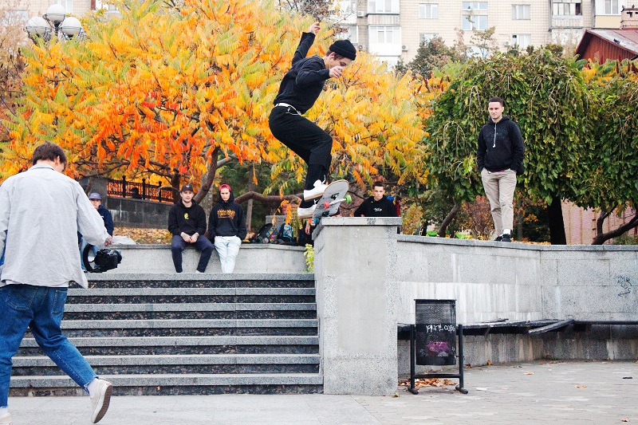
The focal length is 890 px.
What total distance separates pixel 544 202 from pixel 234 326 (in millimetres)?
18785

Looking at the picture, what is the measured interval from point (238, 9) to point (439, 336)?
11.9 metres

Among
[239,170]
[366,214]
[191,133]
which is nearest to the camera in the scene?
[366,214]

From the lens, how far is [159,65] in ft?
58.1

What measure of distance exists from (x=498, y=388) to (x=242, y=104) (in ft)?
30.6

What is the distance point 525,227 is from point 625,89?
1357 cm

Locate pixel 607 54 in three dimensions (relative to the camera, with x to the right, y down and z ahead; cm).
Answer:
(1128, -618, 3481)

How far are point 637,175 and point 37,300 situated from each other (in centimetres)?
1550

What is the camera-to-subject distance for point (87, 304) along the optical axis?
34.0 ft

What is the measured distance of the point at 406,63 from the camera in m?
61.8

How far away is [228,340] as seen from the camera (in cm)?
973

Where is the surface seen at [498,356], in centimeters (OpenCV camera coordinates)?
(267, 214, 1321)

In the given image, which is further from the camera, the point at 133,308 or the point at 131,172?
the point at 131,172

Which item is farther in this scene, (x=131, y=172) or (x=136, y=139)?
(x=131, y=172)

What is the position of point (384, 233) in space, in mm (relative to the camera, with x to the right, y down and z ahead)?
(682, 215, 9227)

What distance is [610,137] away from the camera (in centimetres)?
1925

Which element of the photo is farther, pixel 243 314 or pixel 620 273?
pixel 620 273

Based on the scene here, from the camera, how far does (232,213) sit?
50.9 ft

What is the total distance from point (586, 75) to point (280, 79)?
751 centimetres

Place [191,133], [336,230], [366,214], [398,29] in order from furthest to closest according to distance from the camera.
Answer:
[398,29], [191,133], [366,214], [336,230]

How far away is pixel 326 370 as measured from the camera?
9.03 m

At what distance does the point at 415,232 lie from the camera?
106 feet

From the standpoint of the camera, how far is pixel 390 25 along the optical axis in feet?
220
